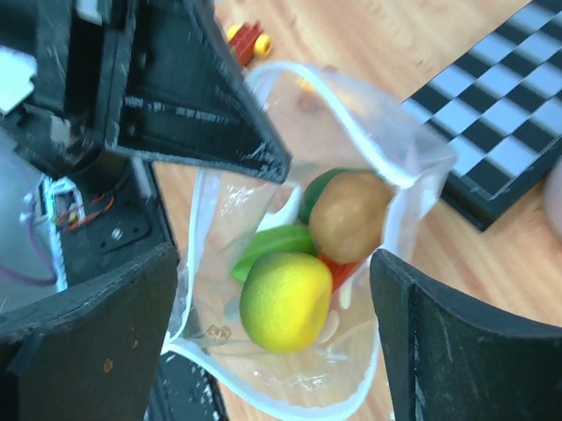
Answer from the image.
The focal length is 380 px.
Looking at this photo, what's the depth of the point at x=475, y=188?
36.7 cm
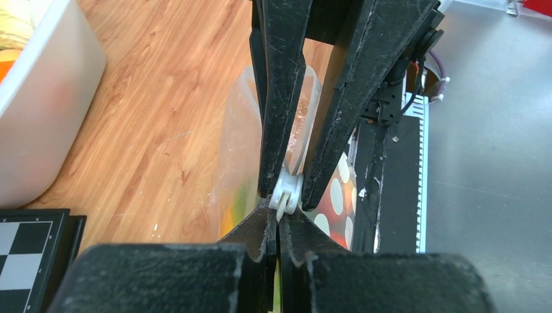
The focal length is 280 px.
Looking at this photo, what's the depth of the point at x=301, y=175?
10.1 cm
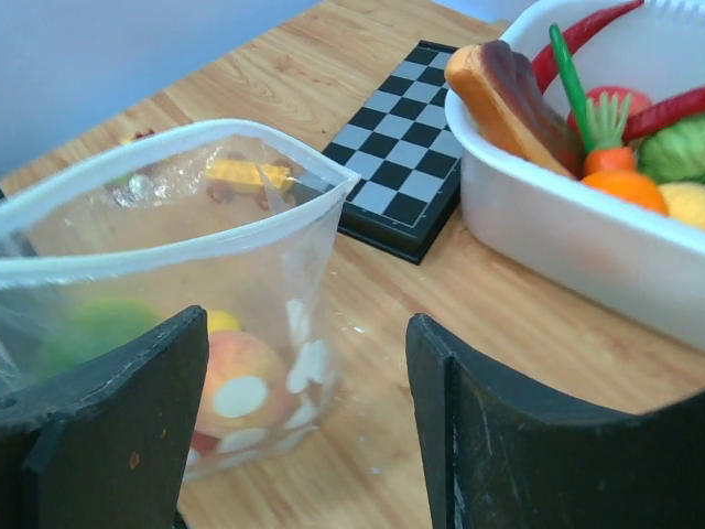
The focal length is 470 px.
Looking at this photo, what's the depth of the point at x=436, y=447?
10.4 cm
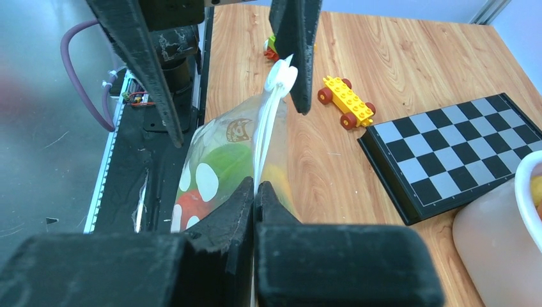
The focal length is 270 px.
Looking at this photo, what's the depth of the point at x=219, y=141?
19.0 cm
